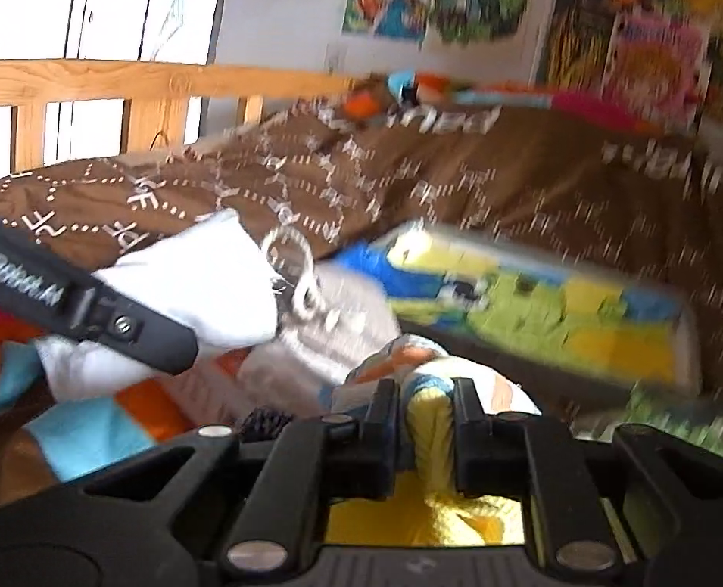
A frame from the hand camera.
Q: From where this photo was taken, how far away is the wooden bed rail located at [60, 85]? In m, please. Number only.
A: 0.592
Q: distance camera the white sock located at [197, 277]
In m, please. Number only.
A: 0.203
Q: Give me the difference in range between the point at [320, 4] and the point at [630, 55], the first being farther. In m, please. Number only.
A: 0.352
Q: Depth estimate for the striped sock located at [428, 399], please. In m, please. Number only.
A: 0.120
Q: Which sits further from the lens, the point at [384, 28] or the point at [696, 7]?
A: point at [384, 28]
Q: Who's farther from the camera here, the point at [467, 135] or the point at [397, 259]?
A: point at [467, 135]
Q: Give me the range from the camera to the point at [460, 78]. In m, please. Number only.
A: 1.306
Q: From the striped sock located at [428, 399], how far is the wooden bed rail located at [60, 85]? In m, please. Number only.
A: 0.673
